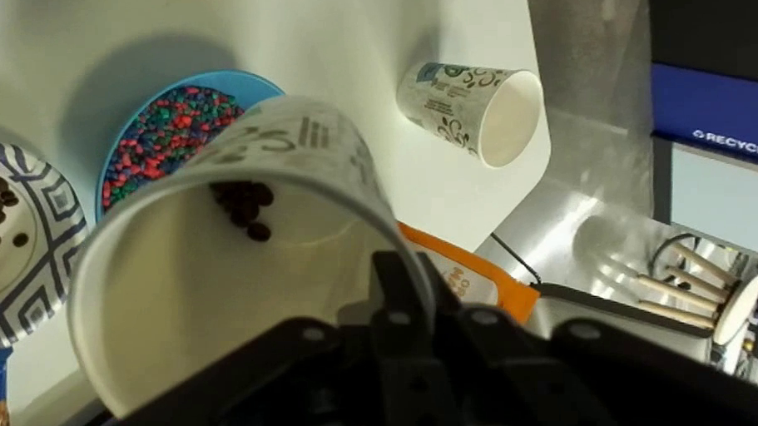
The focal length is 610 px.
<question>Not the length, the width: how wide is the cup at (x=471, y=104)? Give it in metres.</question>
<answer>0.071</answer>
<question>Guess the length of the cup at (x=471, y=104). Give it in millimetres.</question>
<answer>127</answer>
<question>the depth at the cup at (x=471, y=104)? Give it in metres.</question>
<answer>0.521</answer>
